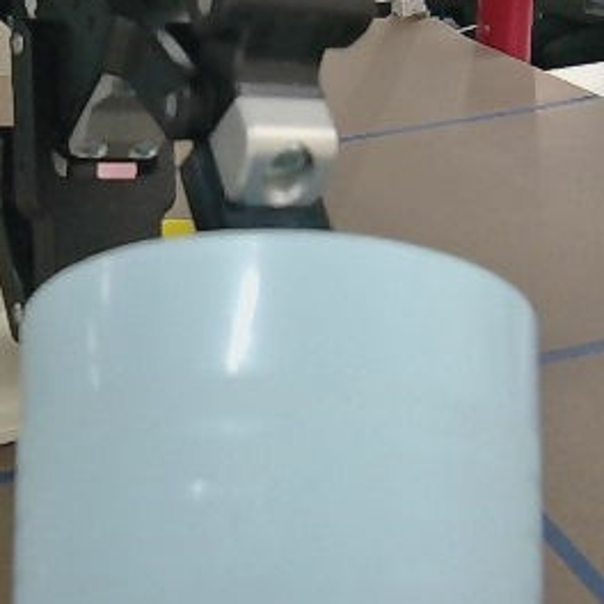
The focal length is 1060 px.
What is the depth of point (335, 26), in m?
0.18
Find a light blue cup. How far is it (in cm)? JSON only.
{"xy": [280, 449], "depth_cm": 12.7}
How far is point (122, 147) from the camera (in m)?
0.26
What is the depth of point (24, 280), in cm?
29.6
